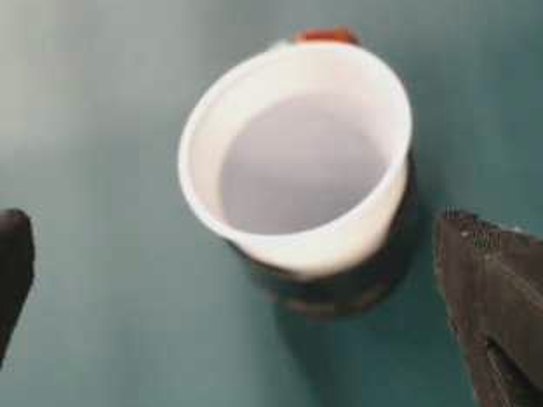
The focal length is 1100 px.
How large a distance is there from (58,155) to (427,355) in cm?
18.4

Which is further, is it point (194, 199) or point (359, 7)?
point (359, 7)

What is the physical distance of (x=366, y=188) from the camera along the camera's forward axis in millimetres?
414

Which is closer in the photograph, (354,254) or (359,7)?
(354,254)

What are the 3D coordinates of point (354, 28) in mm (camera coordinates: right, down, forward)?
(36, -76, 476)

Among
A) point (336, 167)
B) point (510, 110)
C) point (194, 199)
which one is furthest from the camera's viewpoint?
point (510, 110)

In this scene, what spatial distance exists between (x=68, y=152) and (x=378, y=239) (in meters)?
0.17

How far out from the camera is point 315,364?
0.42 meters

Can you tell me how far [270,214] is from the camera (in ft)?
1.32

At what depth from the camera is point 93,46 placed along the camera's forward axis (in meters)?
0.50

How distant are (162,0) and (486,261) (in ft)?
1.36

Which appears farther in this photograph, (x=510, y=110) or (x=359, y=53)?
(x=510, y=110)

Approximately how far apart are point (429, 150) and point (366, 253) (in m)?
0.09

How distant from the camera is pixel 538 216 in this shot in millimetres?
430

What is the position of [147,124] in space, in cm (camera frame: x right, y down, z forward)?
(-5.4, -3.4, 47.7)

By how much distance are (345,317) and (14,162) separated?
0.17 metres

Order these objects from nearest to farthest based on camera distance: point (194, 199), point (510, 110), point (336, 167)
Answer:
point (194, 199) → point (336, 167) → point (510, 110)

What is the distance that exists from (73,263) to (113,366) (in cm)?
4.9

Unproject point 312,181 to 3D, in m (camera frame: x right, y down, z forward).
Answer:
(0.015, -0.008, 0.412)

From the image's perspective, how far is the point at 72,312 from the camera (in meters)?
0.45

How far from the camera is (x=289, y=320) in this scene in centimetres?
43.2

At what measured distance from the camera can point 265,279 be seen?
41.5 centimetres

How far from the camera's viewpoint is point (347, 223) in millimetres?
337
